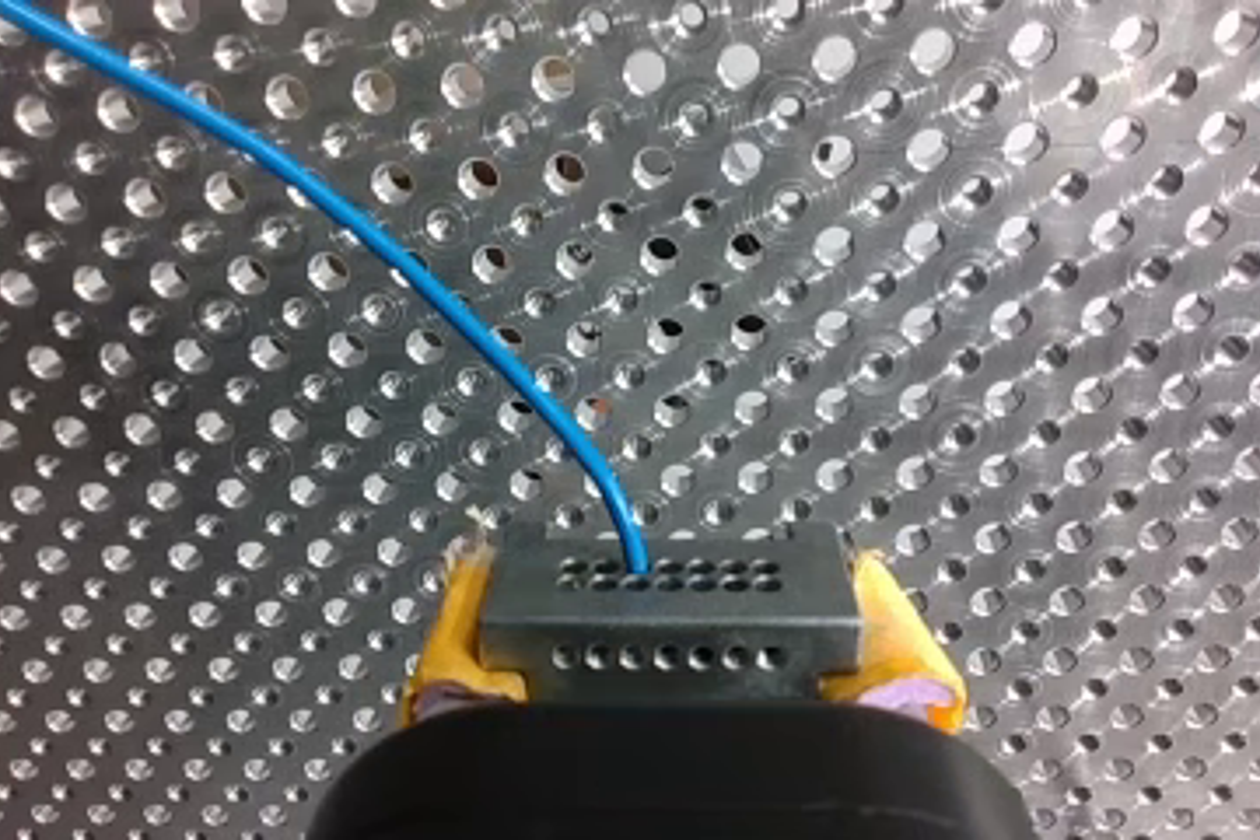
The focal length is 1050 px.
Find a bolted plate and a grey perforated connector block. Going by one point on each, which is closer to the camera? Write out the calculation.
Bolted plate: at (922, 264), depth ~ 24.1 cm
Grey perforated connector block: at (722, 628), depth ~ 11.1 cm
Depths: 11.1 < 24.1
Answer: grey perforated connector block
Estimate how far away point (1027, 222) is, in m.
0.234
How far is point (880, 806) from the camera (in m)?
0.079
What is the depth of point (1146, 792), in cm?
31.3
